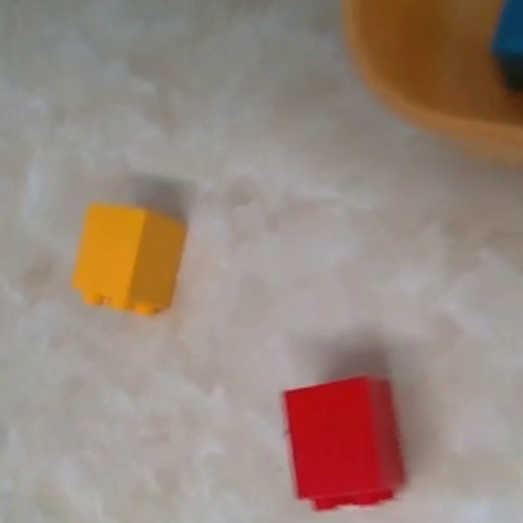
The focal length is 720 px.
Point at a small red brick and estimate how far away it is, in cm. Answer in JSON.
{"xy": [342, 439], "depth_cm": 24.3}
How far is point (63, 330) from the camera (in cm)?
34.6
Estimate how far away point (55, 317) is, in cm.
34.9
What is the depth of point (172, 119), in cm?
33.5
